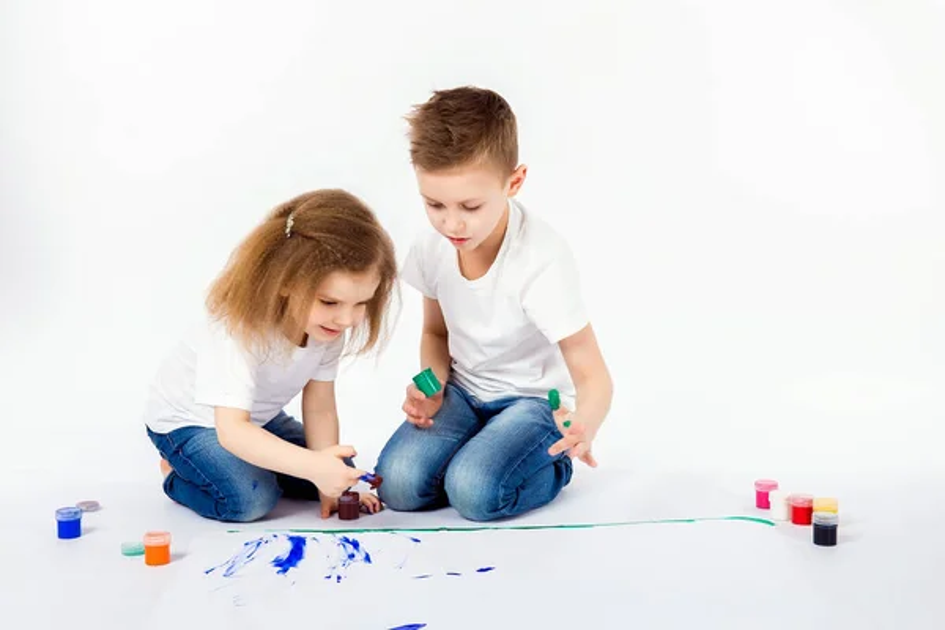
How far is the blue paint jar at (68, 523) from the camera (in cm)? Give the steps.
Edges: (68, 506), (68, 539)
True size ≈ 6.1 cm
Apparent size = 539 − 506 = 33 px
Focal length ≈ 1410 px
Distance from the camera = focal length × true size / apparent size = 1410 × 6.1 / 33 = 260.6 cm
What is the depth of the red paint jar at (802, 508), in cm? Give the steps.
Edges: (800, 494), (800, 525)
True size ≈ 5.9 cm
Apparent size = 525 − 494 = 31 px
Distance from the camera = focal length × true size / apparent size = 1410 × 5.9 / 31 = 268.4 cm
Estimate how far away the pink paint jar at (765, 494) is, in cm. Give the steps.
Edges: (766, 479), (766, 509)
True size ≈ 6.1 cm
Apparent size = 509 − 479 = 30 px
Distance from the camera = focal length × true size / apparent size = 1410 × 6.1 / 30 = 286.7 cm
